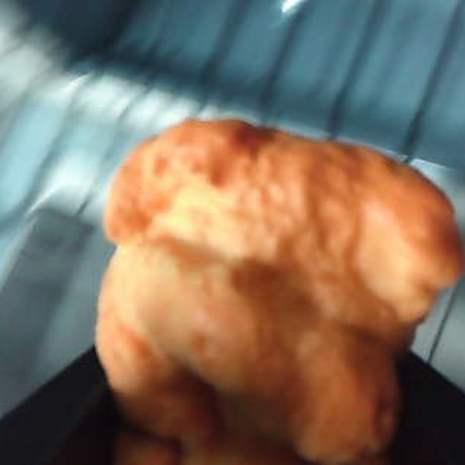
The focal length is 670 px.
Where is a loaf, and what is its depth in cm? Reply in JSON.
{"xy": [277, 280], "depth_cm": 9.1}
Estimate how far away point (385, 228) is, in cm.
9.5
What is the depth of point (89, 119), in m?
0.33
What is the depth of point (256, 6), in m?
0.30
